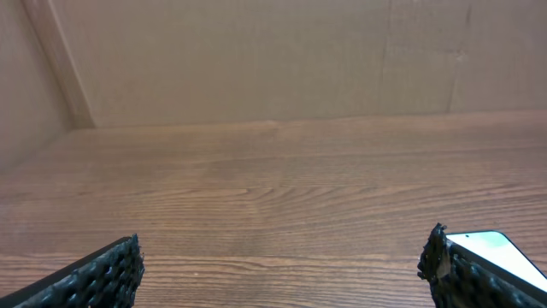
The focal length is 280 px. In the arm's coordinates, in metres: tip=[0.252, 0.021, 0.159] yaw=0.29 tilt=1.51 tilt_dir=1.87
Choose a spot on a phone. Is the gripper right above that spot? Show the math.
Phone: at (485, 246)
Going straight down, the gripper lands: below the picture
Error right in the picture ≈ 0.205 m
Error up in the picture ≈ 0.130 m
Picture right, in the arm's axes = (cos(yaw), sin(yaw)) = (cos(0.29), sin(0.29)) = (0.958, 0.286)
Picture up, in the arm's axes = (-sin(yaw), cos(yaw)) = (-0.286, 0.958)
Move = error right × picture right + error up × picture up = 0.205 × (0.958, 0.286) + 0.130 × (-0.286, 0.958) = (0.159, 0.183) m
New position = tip + move = (0.252, 0.021) + (0.159, 0.183) = (0.411, 0.204) m
Length of the move = √(0.159² + 0.183²) = 0.242 m
Lined up (within 0.02 m)? 0.242 ≥ 0.02, so no
